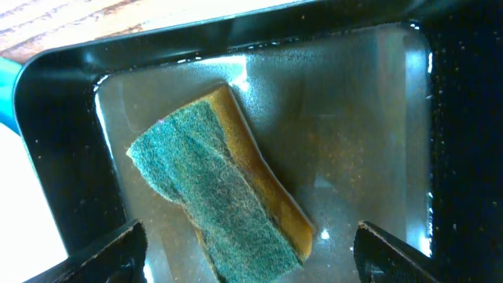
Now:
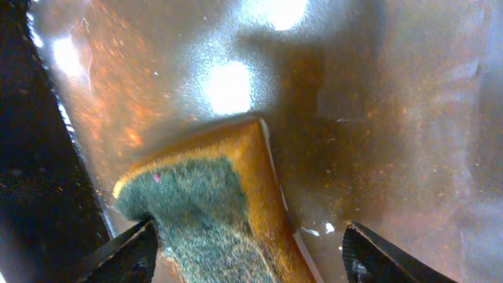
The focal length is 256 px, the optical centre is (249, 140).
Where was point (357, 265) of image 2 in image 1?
on the gripper
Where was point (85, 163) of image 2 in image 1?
[122, 192]
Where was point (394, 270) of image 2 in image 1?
on the gripper
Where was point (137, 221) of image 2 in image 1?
on the gripper
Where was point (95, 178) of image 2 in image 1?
[128, 203]
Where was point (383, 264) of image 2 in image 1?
on the gripper
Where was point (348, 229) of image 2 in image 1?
on the gripper
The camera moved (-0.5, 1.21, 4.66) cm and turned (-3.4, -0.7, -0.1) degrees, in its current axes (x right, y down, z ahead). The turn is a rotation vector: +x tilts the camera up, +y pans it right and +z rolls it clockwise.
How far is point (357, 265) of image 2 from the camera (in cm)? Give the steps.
Same point in image 1: it moves with the camera, so can't triangulate
Depth by eye ~ 8.3 cm
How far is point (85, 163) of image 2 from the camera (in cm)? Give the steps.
Same point in image 1: (122, 192)
Lens distortion: small
Without the rotation = (122, 192) rotated by (3.4, 0.7, 0.1) degrees = (127, 176)
Disparity in x = 127 - 85 = 42 px
Pixels from centre = 127 - 249 = -122 px
Depth = (focal length * move right - pixels from centre * move ahead) / disparity = (256 * (-0.5) - (-122) * 4.66) / 42 = (-128 - (-568.52)) / 42 = 440.52 / 42 = 10.5 cm
